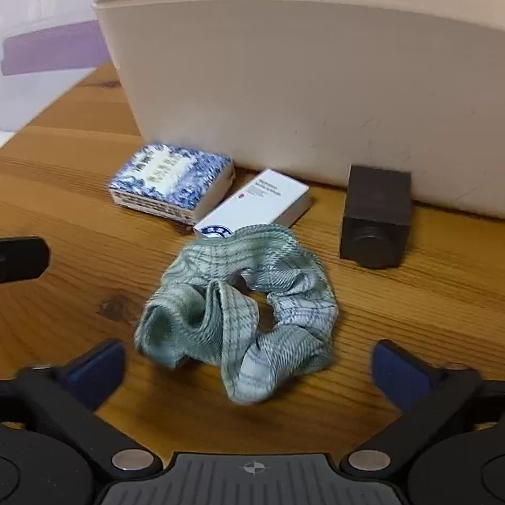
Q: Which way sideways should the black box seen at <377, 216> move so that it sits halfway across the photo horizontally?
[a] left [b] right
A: [a]
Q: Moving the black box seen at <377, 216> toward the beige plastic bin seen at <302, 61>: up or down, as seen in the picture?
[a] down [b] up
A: [b]
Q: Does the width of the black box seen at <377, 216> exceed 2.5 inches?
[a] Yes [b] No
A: [b]
